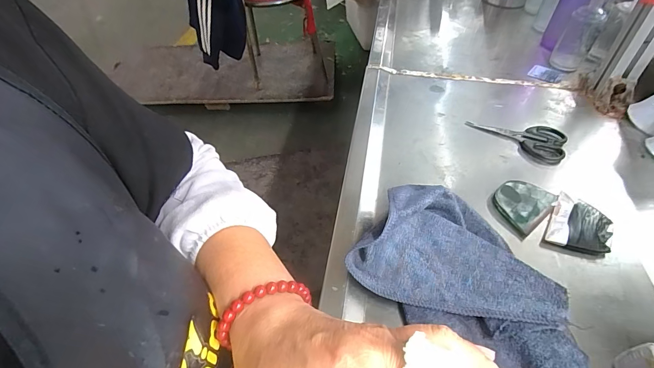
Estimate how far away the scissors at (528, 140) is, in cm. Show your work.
Edges: (465, 124), (566, 141)
Physical size parallel to the image plane ≈ 15.2 cm
Apparent size = √((566 − 465)² + (141 − 124)²) = 102 px
Focal length ≈ 350 px
Distance from the camera = focal length × physical size ÷ apparent size = 350 × 15.2 ÷ 102 = 52.2 cm
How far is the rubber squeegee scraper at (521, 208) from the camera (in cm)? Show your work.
Edges: (504, 182), (543, 220)
Physical size parallel to the image plane ≈ 6.5 cm
Apparent size = √((543 − 504)² + (220 − 182)²) = 54 px
Distance from the camera = focal length × physical size ÷ apparent size = 350 × 6.5 ÷ 54 = 42.1 cm
